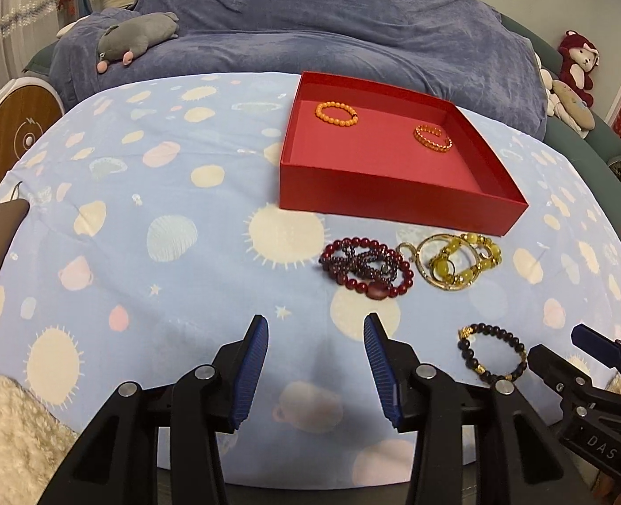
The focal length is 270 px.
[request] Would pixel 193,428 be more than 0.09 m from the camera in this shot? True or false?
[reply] false
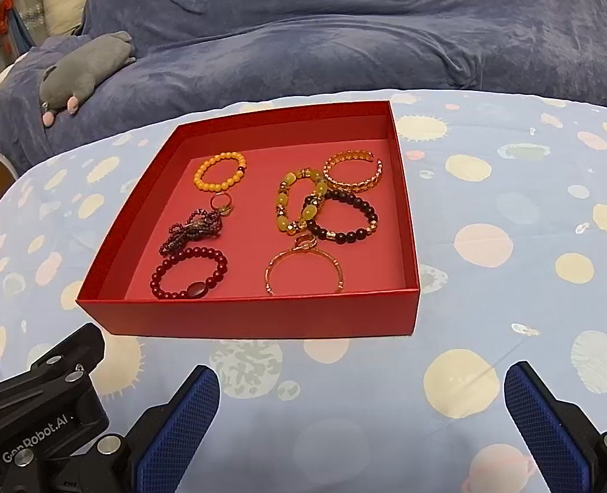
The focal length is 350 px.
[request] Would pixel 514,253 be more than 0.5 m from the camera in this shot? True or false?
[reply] false
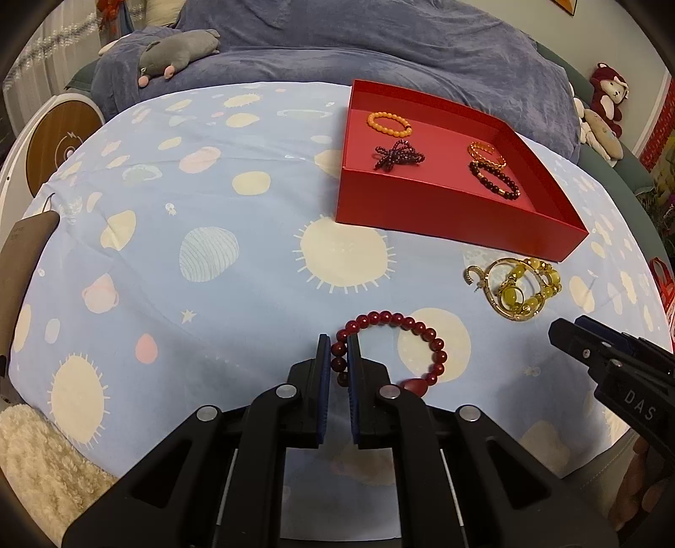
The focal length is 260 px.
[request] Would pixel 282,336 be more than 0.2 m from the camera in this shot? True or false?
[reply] false
